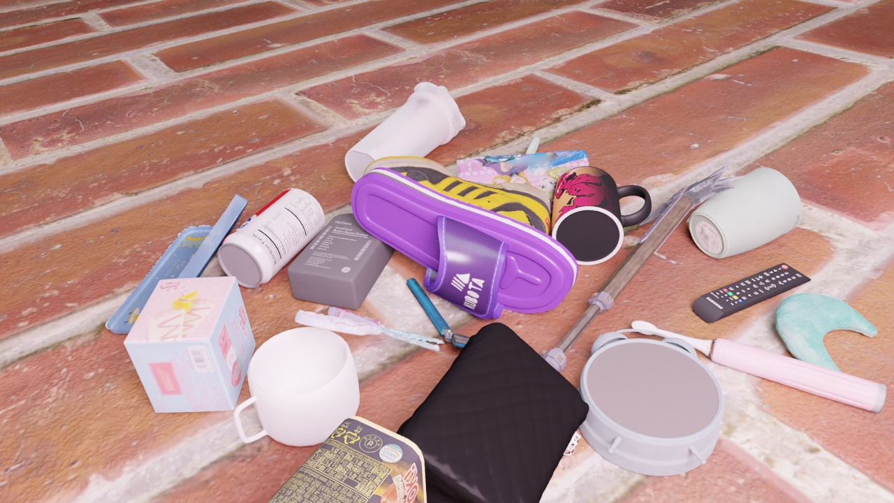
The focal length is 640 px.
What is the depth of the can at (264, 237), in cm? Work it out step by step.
Opposite edges: (229, 275), (313, 195)
Physical size across the line of sight ≈ 14.2 cm
Apparent size = √((313 - 229)² + (275 - 195)²) = 116 px
Distance = focal length × physical size / apparent size = 640 × 14.2 / 116 = 78.3 cm
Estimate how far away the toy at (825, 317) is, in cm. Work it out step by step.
Opposite edges: (777, 308), (841, 370)
Physical size across the line of sight ≈ 8.8 cm
Apparent size = √((841 - 777)² + (370 - 308)²) = 89 px
Distance = focal length × physical size / apparent size = 640 × 8.8 / 89 = 63.3 cm
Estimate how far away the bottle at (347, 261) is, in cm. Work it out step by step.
Opposite edges: (358, 223), (295, 298)
Physical size across the line of sight ≈ 11.8 cm
Apparent size = √((358 - 295)² + (298 - 223)²) = 98 px
Distance = focal length × physical size / apparent size = 640 × 11.8 / 98 = 77.1 cm
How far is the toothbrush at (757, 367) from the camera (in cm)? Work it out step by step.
Opposite edges: (630, 325), (884, 399)
Physical size across the line of sight ≈ 25.2 cm
Apparent size = √((884 - 630)² + (399 - 325)²) = 265 px
Distance = focal length × physical size / apparent size = 640 × 25.2 / 265 = 60.9 cm
